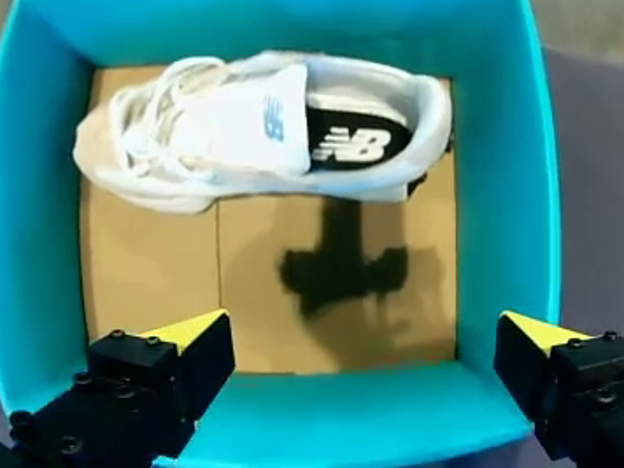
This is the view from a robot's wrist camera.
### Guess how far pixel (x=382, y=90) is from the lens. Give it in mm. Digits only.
240

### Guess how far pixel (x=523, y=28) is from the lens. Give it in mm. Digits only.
178

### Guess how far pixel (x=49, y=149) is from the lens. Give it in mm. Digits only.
249

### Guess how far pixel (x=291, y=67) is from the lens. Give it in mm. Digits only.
191

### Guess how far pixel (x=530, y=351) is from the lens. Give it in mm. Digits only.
88

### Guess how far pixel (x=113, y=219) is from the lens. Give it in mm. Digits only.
304

